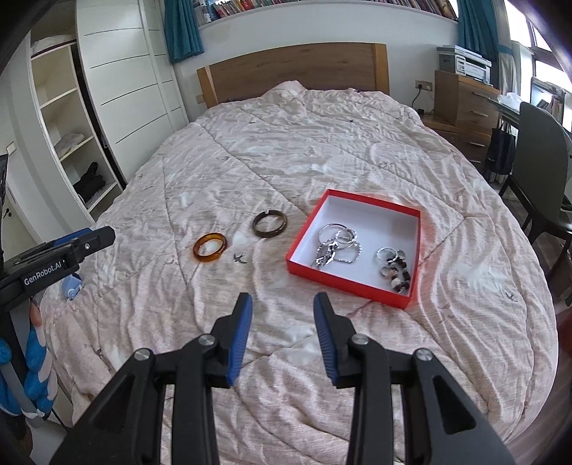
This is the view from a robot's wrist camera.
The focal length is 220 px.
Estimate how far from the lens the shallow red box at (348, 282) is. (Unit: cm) 30.2
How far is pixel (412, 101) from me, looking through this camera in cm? 134.4
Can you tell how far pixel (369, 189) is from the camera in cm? 47.6
